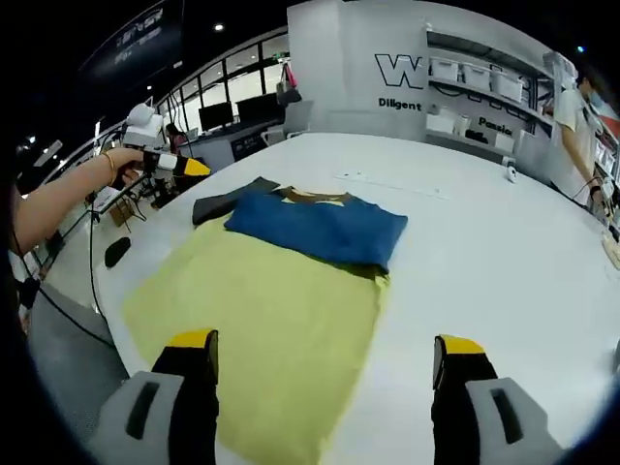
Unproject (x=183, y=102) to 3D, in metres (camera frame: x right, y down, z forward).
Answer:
(-3.695, -3.744, 3.487)

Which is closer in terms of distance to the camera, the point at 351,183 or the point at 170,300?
the point at 170,300

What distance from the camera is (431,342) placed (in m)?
0.169

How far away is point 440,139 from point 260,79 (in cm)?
323.4

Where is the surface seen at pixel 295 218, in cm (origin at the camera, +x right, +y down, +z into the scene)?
(-4.4, -4.1, 33.8)

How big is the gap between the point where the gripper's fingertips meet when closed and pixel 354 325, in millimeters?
77

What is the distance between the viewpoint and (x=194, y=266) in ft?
0.900

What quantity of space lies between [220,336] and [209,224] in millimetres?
250

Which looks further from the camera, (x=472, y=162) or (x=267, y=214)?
(x=472, y=162)

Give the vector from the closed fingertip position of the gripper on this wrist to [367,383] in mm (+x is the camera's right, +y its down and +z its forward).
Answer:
(29, 70, 20)

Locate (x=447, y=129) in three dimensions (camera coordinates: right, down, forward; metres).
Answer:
(1.184, -1.081, 1.456)

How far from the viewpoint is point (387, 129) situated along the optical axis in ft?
3.130

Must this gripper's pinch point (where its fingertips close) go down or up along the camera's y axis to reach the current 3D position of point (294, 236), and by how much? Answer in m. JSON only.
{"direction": "up", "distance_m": 0.064}

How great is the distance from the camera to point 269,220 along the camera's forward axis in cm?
33.8

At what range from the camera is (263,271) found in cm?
26.1

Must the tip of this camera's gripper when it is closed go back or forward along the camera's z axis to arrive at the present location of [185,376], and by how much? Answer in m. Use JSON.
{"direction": "back", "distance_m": 0.072}

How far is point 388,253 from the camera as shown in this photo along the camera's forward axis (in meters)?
0.251

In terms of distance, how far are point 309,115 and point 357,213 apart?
2018mm

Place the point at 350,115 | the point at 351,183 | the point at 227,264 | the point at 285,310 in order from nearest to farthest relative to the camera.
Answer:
the point at 285,310
the point at 227,264
the point at 351,183
the point at 350,115

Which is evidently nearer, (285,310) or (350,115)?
(285,310)

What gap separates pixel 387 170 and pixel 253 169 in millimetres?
420

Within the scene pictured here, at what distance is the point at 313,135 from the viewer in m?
1.004

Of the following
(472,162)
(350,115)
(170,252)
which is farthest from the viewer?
(350,115)

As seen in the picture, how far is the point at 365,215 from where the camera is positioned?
1.108 feet

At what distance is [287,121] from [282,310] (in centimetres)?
242.9

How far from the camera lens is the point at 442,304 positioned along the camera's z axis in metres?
0.201

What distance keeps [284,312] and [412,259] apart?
0.591ft
